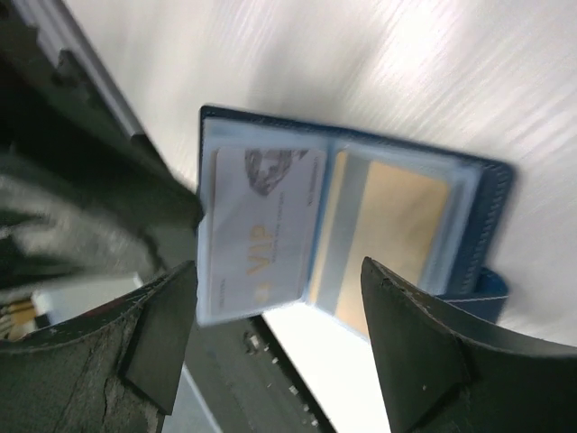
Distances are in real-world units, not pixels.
Euclidean distance point (491, 186) to point (428, 291) ... 51 millimeters.
far object point (506, 305) vs point (247, 269) ... Point (247, 269).
point (87, 330) depth from viewpoint ... 76 millimeters.
